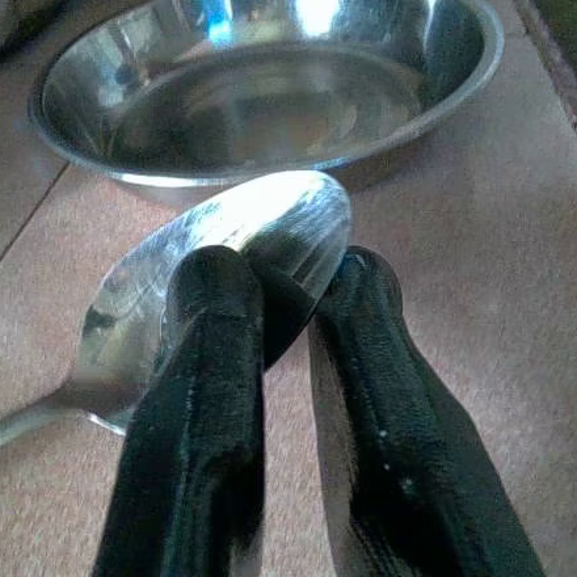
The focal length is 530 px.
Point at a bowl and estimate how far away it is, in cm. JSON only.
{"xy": [234, 79], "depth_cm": 23.3}
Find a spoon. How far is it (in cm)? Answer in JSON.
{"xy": [286, 219], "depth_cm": 11.0}
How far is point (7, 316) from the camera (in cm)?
15.7
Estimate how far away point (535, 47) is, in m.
0.223
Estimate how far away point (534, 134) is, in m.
0.183
